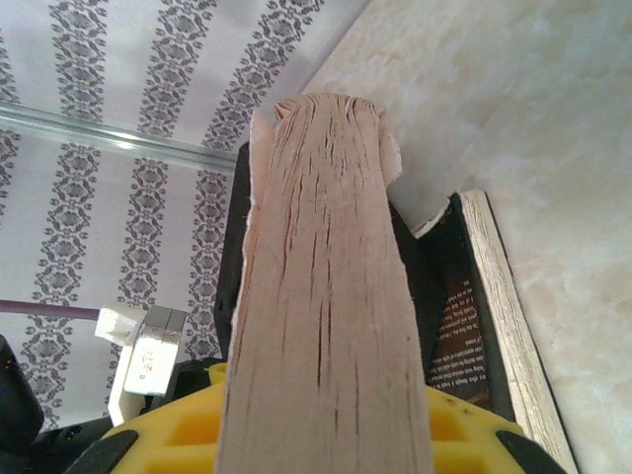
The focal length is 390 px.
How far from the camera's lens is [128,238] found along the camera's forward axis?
780 mm

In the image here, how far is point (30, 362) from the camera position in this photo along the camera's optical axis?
2.136 feet

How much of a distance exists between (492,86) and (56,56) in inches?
25.90

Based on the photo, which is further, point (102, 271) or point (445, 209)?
point (102, 271)

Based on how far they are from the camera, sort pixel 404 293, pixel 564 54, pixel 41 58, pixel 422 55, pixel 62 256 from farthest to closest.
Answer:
pixel 62 256 → pixel 41 58 → pixel 422 55 → pixel 564 54 → pixel 404 293

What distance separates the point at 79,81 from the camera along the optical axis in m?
0.669

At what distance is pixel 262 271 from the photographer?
6.2cm

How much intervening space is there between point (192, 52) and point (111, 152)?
31.8 centimetres

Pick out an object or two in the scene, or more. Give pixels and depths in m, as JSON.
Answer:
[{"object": "black book", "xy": [465, 316], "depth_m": 0.292}]

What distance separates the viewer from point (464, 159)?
0.333 meters

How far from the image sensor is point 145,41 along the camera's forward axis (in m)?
0.596

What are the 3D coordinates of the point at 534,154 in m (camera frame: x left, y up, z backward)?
(-0.156, 0.062, -0.276)

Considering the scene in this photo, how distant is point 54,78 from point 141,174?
229mm

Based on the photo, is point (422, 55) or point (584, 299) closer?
point (584, 299)

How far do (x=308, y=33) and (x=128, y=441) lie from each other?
2.090 feet

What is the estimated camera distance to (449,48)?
363 mm

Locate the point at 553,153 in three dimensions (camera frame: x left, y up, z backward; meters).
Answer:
(-0.162, 0.060, -0.263)

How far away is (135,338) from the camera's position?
21.5 centimetres
